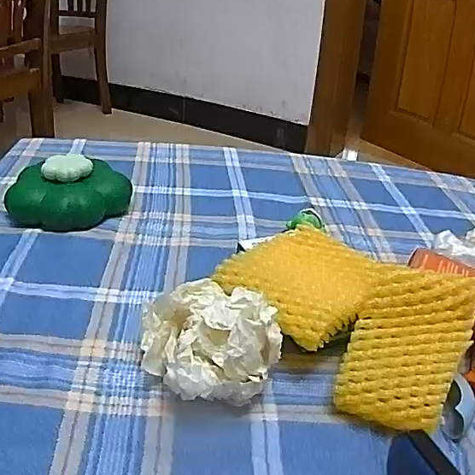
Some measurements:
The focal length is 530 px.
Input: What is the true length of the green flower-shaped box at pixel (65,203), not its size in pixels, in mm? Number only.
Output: 95
